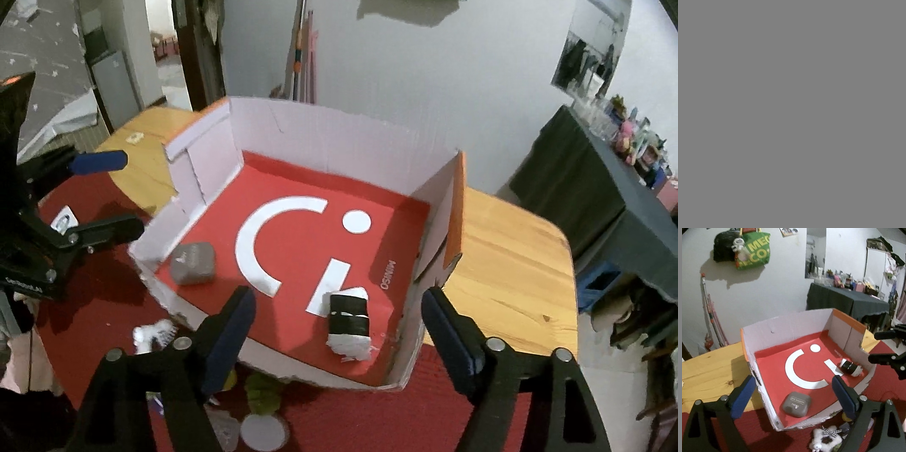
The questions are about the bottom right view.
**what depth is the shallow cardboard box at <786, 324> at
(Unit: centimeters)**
approx. 27.4cm

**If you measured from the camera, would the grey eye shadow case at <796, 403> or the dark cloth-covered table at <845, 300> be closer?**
the grey eye shadow case

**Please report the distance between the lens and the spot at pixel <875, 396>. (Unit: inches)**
approx. 7.3in

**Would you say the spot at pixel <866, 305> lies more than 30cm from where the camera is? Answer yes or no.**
yes

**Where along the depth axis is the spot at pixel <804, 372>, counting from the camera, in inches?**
approx. 10.1in

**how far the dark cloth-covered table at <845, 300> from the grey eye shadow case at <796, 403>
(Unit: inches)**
approx. 36.4in

